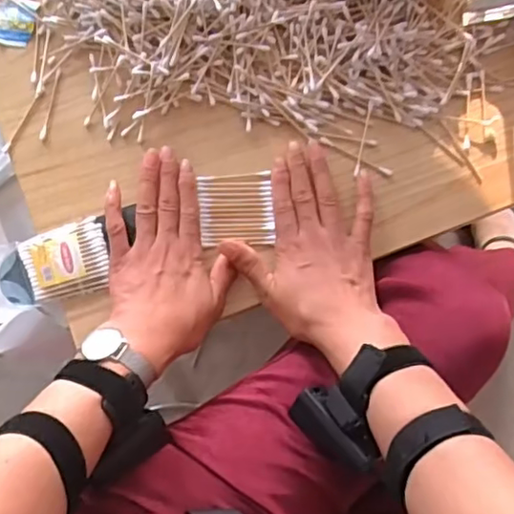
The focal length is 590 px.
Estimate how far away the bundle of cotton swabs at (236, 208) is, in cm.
54.2
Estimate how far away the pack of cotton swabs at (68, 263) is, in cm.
53.1
